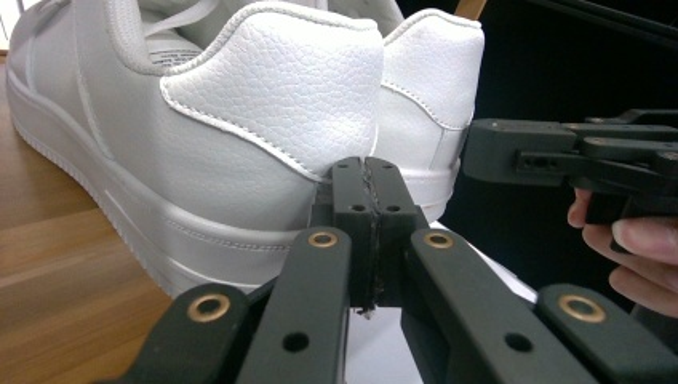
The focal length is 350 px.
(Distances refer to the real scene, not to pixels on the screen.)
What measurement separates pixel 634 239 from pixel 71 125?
9.00 inches

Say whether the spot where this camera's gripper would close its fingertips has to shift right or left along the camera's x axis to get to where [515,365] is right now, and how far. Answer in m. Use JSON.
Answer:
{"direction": "right", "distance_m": 0.019}

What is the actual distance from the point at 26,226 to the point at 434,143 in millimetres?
172

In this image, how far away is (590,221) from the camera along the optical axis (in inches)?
6.69

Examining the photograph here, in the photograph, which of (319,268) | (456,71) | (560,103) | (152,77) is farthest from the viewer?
(560,103)

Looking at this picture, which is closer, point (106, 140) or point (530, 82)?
point (106, 140)

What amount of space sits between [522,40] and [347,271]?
1.195 metres

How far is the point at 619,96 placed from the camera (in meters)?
0.889

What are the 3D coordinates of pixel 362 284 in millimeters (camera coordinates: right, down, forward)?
(6, 23, 87)

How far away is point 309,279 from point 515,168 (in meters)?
0.114

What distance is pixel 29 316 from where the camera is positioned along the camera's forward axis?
0.922 feet

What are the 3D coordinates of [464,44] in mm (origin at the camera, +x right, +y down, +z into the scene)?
(54, -64, 148)

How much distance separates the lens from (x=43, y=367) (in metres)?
0.256

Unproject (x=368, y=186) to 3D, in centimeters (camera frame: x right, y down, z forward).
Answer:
(0.9, -0.2, 10.1)

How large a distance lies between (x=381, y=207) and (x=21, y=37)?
0.650ft

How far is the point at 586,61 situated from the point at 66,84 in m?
1.148

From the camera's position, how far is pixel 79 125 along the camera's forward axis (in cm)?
13.6

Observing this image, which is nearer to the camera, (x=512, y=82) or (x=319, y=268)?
(x=319, y=268)

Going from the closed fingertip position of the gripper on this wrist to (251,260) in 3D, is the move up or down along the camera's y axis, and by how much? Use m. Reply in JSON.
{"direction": "down", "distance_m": 0.030}

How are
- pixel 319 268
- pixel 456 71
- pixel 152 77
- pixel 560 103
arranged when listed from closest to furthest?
pixel 319 268, pixel 152 77, pixel 456 71, pixel 560 103

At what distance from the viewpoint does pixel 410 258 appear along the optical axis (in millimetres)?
76

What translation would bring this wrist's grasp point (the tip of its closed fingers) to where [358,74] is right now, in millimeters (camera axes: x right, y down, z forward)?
(2, -35, 10)

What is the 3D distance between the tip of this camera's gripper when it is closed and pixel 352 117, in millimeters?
29

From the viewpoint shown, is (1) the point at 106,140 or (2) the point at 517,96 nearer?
(1) the point at 106,140

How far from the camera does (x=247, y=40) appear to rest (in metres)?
0.100

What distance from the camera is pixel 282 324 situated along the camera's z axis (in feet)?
0.176

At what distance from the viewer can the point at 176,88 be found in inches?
4.05
